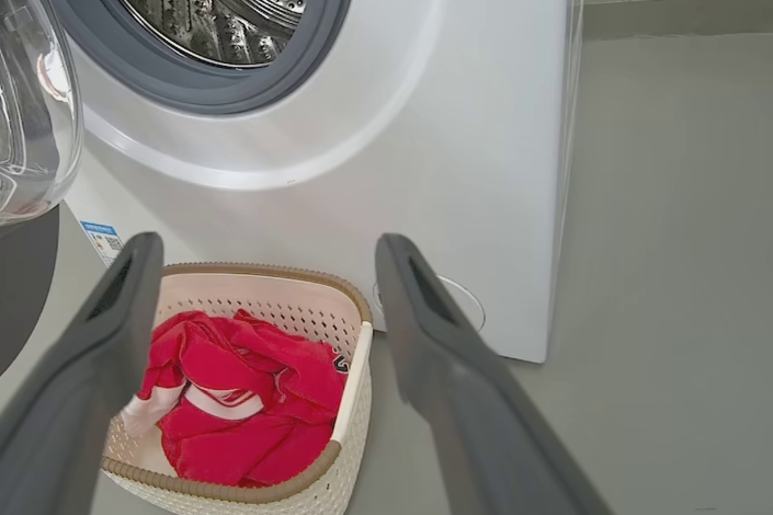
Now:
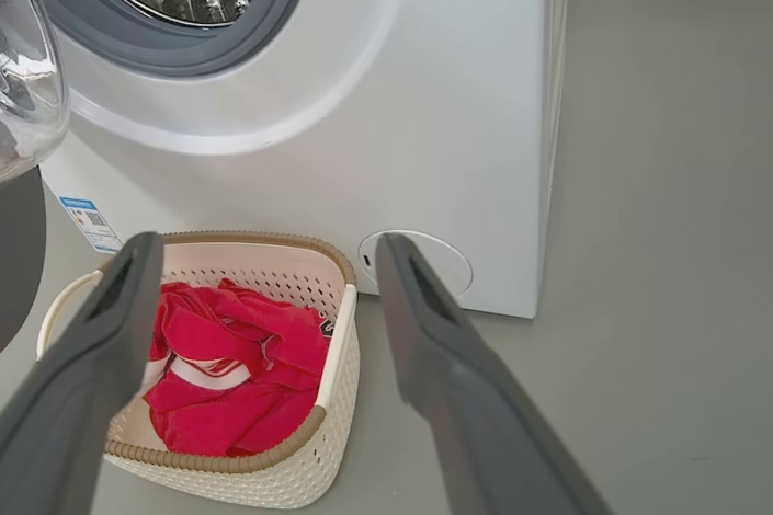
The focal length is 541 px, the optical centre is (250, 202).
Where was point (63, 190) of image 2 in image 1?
[84, 213]
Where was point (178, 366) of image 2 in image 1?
[192, 394]
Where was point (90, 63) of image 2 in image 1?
[122, 96]
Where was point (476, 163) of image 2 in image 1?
[493, 211]
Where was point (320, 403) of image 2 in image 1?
[336, 439]
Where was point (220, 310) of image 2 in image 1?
[236, 340]
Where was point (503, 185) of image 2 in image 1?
[519, 233]
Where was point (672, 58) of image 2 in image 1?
[682, 112]
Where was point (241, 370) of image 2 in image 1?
[255, 401]
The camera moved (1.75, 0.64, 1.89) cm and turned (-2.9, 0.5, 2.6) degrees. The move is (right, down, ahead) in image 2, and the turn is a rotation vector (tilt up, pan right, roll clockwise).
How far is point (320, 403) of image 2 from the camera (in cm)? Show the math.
Same point in image 1: (336, 439)
Lens distortion: small
Corrected for the turn = (336, 439) rotated by (2.9, -0.5, -2.6) degrees = (339, 403)
Parallax in x = 339 - 320 = 19 px
Pixels from centre = 339 - 250 = 89 px
Depth = (focal length · move right - pixels from centre · move ahead) / parallax = (541 · 1.75 - 89 · 1.89) / 19 = (946.75 - 168.21) / 19 = 778.54 / 19 = 41.0 cm
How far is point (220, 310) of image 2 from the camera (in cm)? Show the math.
Same point in image 1: (236, 340)
Lens distortion: small
Corrected for the turn = (236, 340) rotated by (2.9, -0.5, -2.6) degrees = (237, 312)
Parallax in x = 237 - 220 = 17 px
Pixels from centre = 237 - 250 = -13 px
Depth = (focal length · move right - pixels from centre · move ahead) / parallax = (541 · 1.75 - (-13) · 1.89) / 17 = (946.75 - (-24.57)) / 17 = 971.32 / 17 = 57.1 cm
